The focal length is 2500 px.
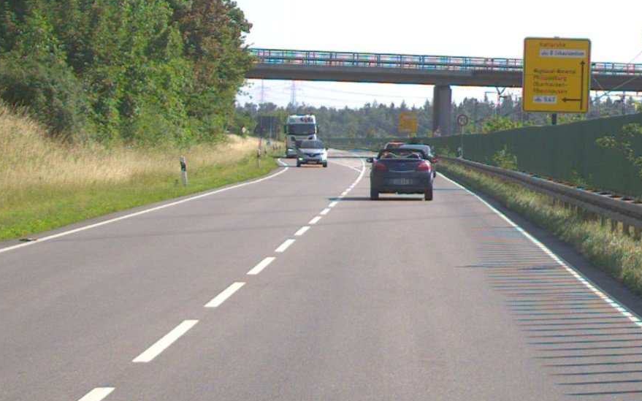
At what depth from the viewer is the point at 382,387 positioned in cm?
1596

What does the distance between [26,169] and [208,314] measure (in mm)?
36816

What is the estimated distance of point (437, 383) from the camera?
16.2 metres

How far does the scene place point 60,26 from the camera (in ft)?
263

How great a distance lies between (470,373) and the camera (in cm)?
1686

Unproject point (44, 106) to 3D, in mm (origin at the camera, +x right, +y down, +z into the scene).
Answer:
(-8585, -2908, 78292)

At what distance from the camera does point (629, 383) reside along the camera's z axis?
53.0 ft

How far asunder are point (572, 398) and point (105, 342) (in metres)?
5.60

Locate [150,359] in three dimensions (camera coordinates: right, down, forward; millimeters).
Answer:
(-1219, 1134, 18065)

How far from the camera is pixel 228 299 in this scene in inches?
998

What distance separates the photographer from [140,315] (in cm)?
2281

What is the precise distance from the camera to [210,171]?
7734 cm

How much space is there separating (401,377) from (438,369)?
2.52 feet

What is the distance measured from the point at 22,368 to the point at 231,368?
4.81 ft

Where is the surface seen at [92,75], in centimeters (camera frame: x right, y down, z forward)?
(-716, -390, 7879)

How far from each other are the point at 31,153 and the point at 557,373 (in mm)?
49451

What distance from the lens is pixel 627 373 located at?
1684 centimetres

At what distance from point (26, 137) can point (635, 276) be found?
134 feet
